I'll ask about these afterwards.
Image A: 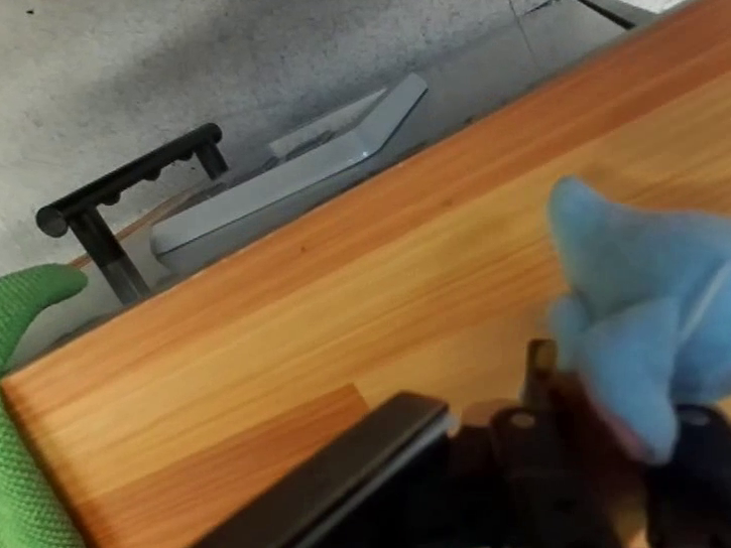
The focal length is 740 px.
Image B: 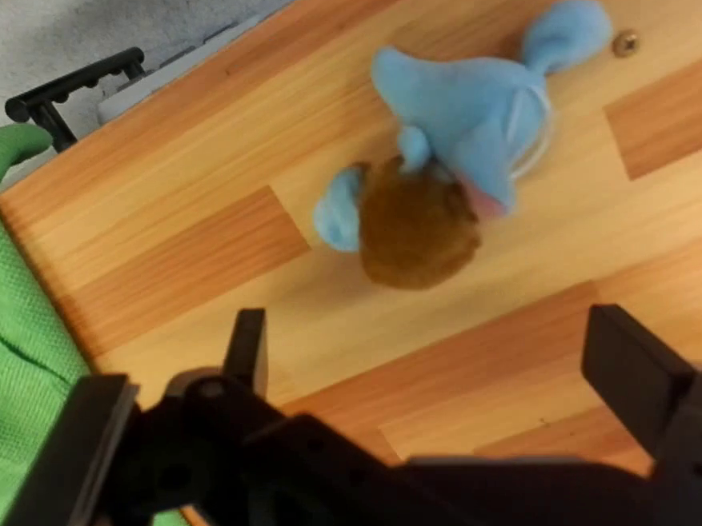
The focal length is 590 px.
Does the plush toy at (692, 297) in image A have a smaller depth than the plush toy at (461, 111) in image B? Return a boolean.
true
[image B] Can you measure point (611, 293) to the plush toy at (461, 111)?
0.096 m
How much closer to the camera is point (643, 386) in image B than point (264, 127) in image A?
0.681 m
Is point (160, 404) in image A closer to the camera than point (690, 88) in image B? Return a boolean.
false
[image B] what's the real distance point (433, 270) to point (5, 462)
0.215 m
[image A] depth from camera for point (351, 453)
0.114 m
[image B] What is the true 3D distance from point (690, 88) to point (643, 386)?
0.100 m
